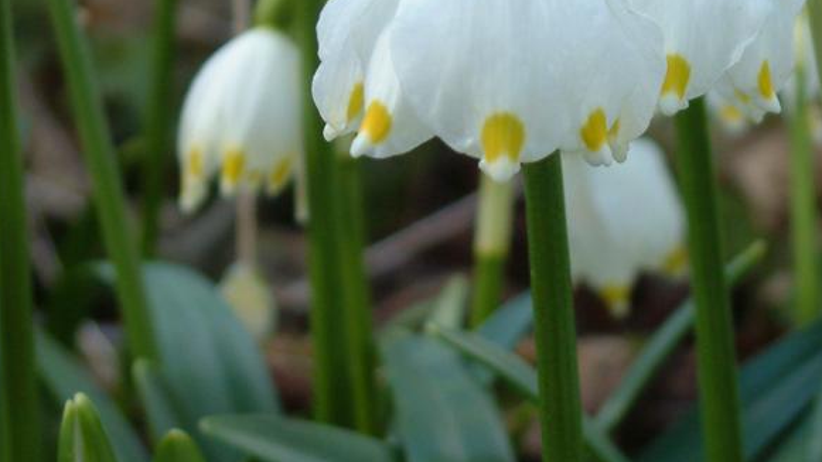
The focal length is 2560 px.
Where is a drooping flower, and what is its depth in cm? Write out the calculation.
Pixel: (487, 37)
Opposite edges: (319, 34), (660, 43)
Span in pixels = √((660 - 319)² + (43 - 34)²) = 341 px
True span ≈ 2.3 cm
Distance = focal length · true span / span in pixels = 2560 · 2.3 / 341 = 17.3 cm
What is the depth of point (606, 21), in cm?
17.6
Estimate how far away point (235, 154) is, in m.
0.269
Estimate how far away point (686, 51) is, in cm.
18.8
